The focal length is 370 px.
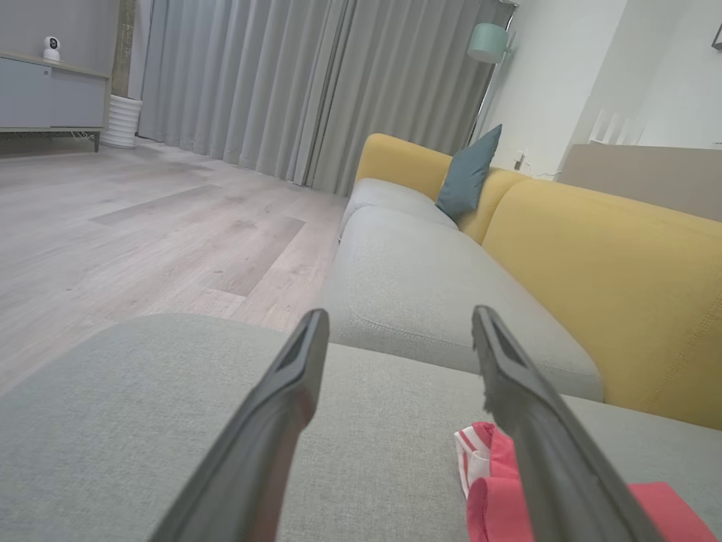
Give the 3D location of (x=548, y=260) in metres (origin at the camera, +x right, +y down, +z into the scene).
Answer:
(0.568, -0.032, 1.065)

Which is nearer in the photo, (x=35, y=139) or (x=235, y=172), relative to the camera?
(x=35, y=139)

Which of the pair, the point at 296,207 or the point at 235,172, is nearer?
the point at 296,207

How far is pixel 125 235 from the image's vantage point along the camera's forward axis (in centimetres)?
150.3

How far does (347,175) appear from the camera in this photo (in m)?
3.730

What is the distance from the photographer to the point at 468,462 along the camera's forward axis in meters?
0.281

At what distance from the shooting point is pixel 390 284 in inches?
29.05

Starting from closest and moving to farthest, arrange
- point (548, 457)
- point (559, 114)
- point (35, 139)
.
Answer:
point (548, 457) → point (559, 114) → point (35, 139)

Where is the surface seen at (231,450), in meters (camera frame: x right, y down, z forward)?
(-0.022, 0.031, 0.064)

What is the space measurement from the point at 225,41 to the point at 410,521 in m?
4.025

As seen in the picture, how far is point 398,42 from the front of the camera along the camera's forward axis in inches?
132.40

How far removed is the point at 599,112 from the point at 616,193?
61.1cm

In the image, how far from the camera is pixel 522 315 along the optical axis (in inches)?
30.05

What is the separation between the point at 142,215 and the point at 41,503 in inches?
69.79

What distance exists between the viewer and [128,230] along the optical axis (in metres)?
1.548

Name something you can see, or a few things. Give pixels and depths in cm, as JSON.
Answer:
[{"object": "teal pillow", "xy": [468, 171], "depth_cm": 187.2}]

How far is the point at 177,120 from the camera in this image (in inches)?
142.21

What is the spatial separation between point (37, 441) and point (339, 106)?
367.3 centimetres
